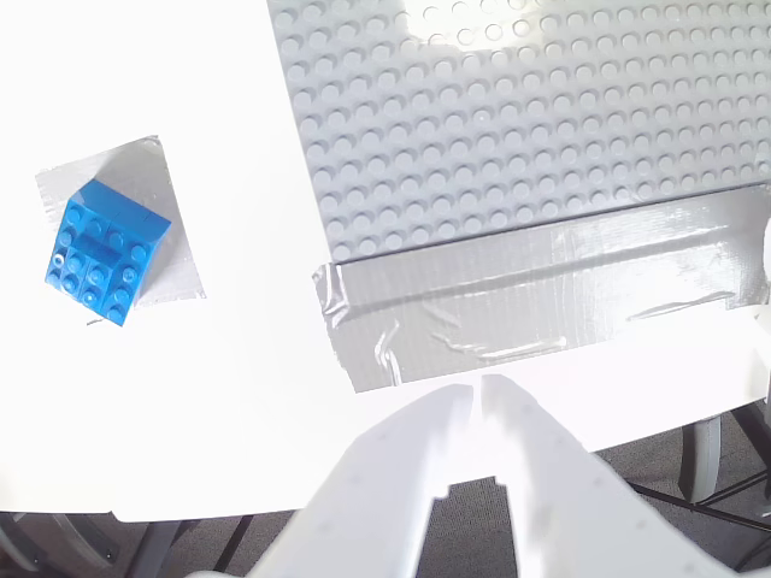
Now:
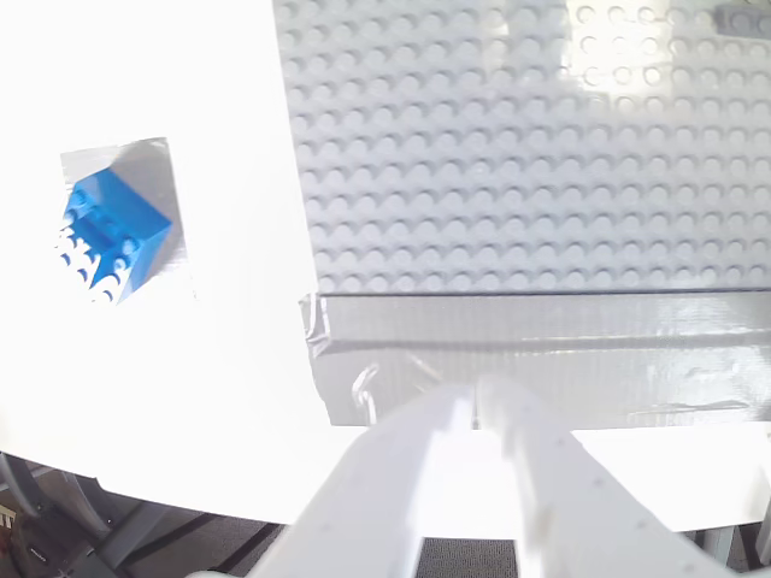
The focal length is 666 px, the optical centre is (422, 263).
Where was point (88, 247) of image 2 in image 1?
[96, 262]
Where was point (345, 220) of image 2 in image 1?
[355, 186]
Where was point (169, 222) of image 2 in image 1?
[168, 221]
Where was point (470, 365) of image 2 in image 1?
[487, 302]
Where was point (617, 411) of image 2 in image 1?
[622, 319]
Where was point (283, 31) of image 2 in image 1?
[279, 11]
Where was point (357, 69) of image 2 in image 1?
[357, 38]
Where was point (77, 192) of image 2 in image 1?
[72, 208]
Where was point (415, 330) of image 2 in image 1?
[432, 279]
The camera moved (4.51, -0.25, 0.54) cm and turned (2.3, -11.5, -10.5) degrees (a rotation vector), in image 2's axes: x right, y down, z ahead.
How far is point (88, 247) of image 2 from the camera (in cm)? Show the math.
In image 1: (96, 262)
Lens distortion: too large to triangulate
Depth by eye ≈ 17.7 cm
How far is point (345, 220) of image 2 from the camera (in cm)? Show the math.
In image 1: (355, 186)
Lens distortion: small
With the camera's turn undone = (355, 186) rotated by (-2.3, 11.5, 10.5) degrees = (501, 214)
Disparity in x = 501 - 345 = 156 px
Pixels from centre = 501 - 422 = 79 px
Depth = (focal length × move right - pixels from centre × move ahead) / disparity = (666 × 4.51 - 79 × 0.54) / 156 = (3003.66 - 42.66) / 156 = 2961 / 156 = 19.0 cm
